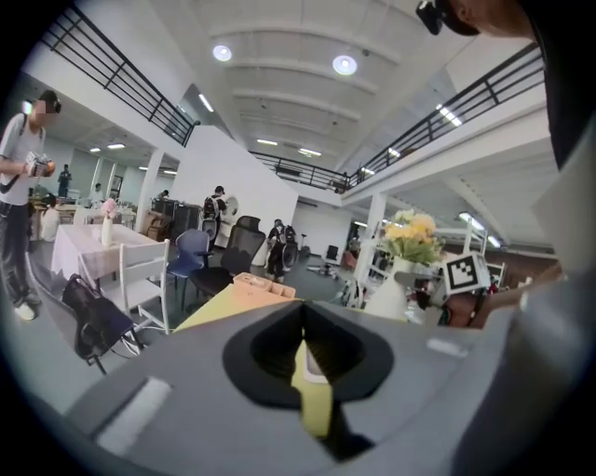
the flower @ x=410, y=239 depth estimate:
0.30 m
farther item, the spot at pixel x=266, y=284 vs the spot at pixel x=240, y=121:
the spot at pixel x=240, y=121
